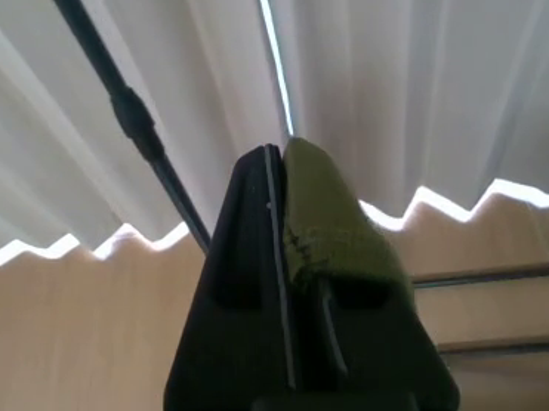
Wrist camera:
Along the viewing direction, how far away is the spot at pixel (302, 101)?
0.843m
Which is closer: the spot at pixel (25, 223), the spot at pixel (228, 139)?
the spot at pixel (228, 139)
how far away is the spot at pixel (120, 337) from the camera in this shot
1.215m
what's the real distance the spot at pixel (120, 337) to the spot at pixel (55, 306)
0.219m
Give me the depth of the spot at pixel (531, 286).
1.121m
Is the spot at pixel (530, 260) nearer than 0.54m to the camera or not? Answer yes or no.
no
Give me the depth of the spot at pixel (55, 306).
1.281m
